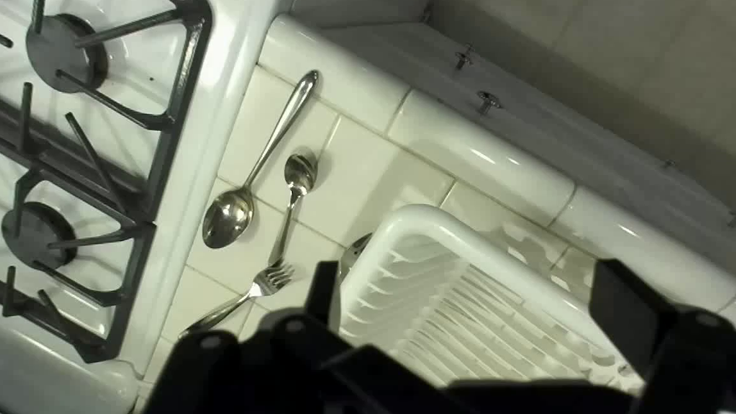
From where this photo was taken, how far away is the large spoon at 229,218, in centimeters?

About 45cm

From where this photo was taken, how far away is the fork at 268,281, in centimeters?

About 48cm

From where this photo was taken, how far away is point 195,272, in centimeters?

About 50cm

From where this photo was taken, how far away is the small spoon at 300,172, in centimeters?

About 41cm

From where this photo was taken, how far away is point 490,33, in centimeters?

About 115cm

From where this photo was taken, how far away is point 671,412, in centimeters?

About 8cm

